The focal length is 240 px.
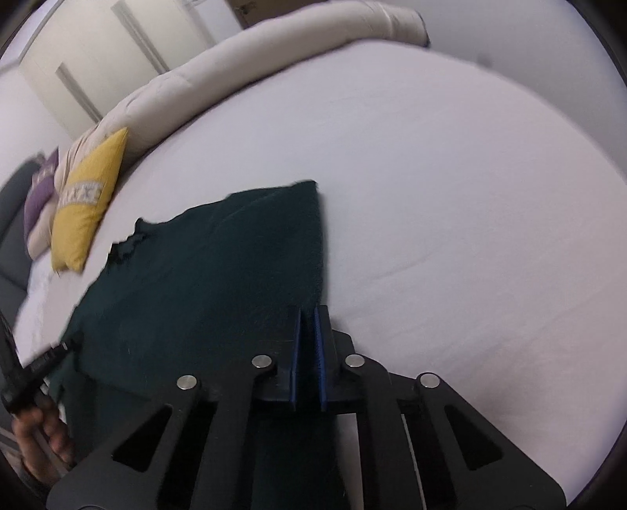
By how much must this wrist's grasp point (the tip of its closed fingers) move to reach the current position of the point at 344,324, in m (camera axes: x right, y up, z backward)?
(0.024, -0.010, -0.044)

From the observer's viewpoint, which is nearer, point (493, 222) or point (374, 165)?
point (493, 222)

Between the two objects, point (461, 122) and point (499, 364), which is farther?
point (461, 122)

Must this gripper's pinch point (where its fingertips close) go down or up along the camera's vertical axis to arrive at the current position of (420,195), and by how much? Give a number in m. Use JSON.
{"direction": "up", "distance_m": 0.096}

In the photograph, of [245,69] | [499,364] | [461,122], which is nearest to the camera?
[499,364]

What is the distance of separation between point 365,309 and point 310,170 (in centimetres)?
17.9

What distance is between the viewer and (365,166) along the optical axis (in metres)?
0.248

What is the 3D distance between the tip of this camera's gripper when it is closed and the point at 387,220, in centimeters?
12.6

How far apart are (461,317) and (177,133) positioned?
0.797m

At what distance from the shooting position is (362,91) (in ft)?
1.079

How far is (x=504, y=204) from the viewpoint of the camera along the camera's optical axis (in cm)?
16.5

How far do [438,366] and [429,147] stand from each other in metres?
0.218

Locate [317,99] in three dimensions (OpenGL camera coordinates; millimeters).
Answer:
(14, 286, -369)

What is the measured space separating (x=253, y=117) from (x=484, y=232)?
44.0 cm

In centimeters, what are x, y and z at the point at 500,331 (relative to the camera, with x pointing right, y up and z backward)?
(13.3, -5.0, -12.8)

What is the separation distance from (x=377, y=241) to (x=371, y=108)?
22.4 centimetres

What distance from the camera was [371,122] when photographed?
280mm

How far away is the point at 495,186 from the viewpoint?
17.5 centimetres

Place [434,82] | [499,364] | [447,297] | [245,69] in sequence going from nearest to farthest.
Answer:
[499,364] < [447,297] < [434,82] < [245,69]

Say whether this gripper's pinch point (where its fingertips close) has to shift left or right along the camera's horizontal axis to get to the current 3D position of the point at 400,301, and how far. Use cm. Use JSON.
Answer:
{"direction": "right", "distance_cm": 6.5}

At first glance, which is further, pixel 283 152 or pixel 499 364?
pixel 283 152

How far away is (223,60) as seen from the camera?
475 millimetres

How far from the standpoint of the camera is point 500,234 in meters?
0.159

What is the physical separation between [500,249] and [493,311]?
5.3cm

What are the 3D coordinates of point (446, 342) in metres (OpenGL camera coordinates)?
(0.092, -0.055, -0.141)

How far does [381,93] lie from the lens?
30.9 centimetres

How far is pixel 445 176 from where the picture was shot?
202 millimetres
